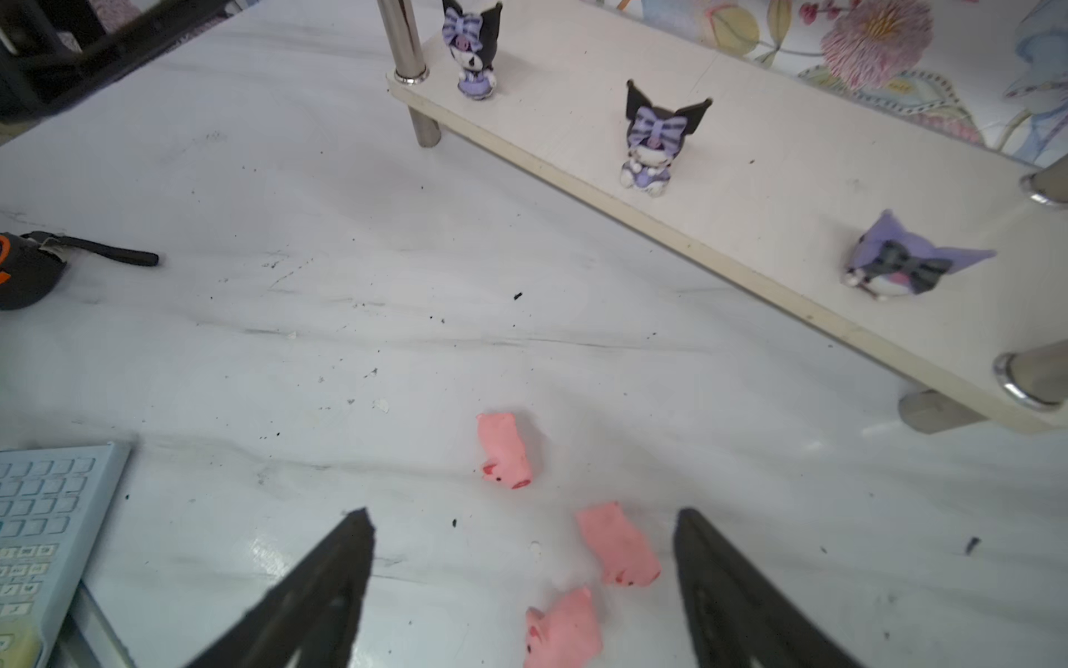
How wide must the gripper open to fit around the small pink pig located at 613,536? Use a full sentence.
Measured across, the small pink pig located at 613,536 comes to 2.8 cm.
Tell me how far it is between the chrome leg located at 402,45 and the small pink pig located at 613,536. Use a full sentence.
The actual distance between the chrome leg located at 402,45 and the small pink pig located at 613,536 is close to 36.3 cm.
